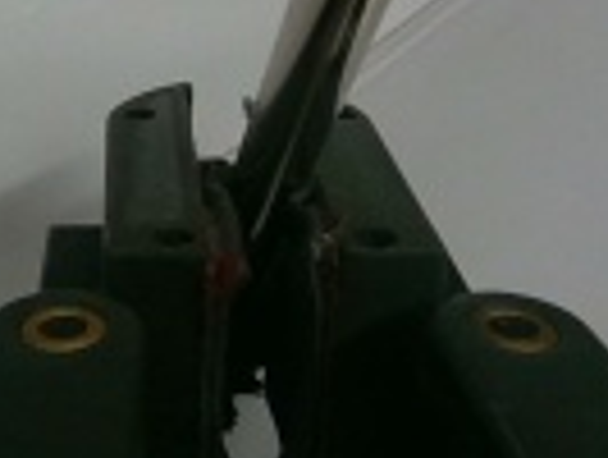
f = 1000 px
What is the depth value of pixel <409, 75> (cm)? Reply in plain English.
The camera sees pixel <409, 75> at a depth of 14.6 cm.
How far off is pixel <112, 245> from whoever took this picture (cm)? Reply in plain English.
From the viewpoint of this photo, pixel <112, 245> is 7.9 cm away.
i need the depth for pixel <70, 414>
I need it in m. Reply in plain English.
The distance from the camera to pixel <70, 414> is 0.064 m.
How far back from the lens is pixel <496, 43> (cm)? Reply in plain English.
The estimated depth of pixel <496, 43> from the camera is 15.4 cm.
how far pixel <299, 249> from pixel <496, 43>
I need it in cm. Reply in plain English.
Pixel <496, 43> lies at a distance from pixel <299, 249> of about 8.1 cm.
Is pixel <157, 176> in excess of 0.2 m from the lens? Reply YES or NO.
NO.
